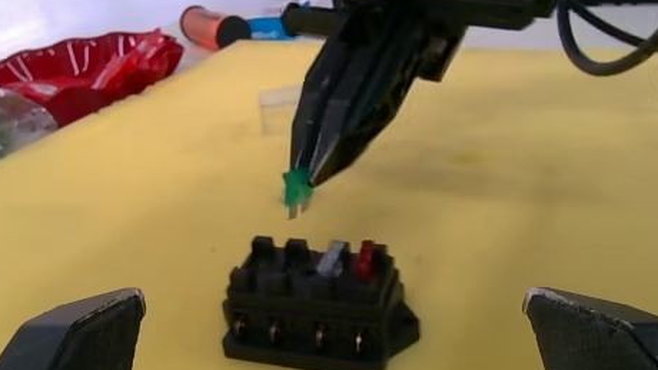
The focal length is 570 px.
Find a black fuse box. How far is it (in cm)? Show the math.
Pixel: (312, 310)
Opposite edges: (223, 303), (411, 311)
Apparent span = √((411 - 223)² + (311 - 303)²) = 188 px
Actual span ≈ 7.4 cm
Distance from the camera = focal length · actual span / apparent span = 570 · 7.4 / 188 = 22.4 cm
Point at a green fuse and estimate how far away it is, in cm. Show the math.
Pixel: (299, 192)
Opposite edges: (297, 169), (299, 207)
Apparent span = √((299 - 297)² + (207 - 169)²) = 38 px
Actual span ≈ 1.4 cm
Distance from the camera = focal length · actual span / apparent span = 570 · 1.4 / 38 = 21.0 cm
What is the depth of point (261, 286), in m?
0.220
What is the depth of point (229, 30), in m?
0.701
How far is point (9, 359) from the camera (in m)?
0.067
